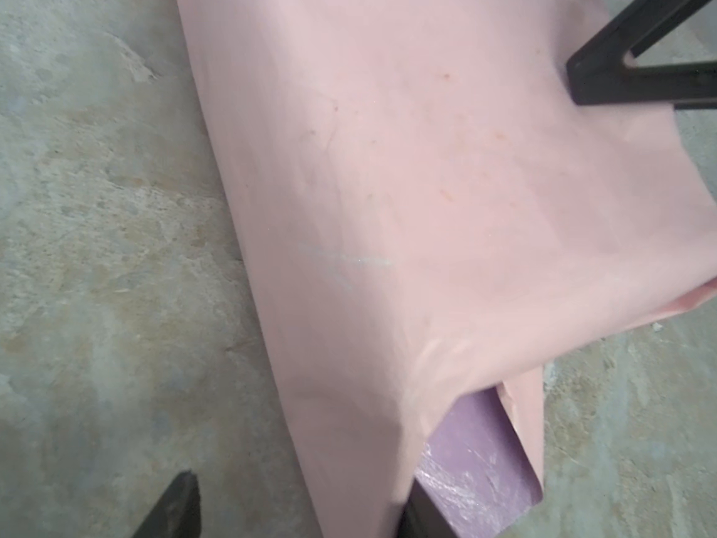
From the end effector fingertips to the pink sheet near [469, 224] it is 2.7 inches.
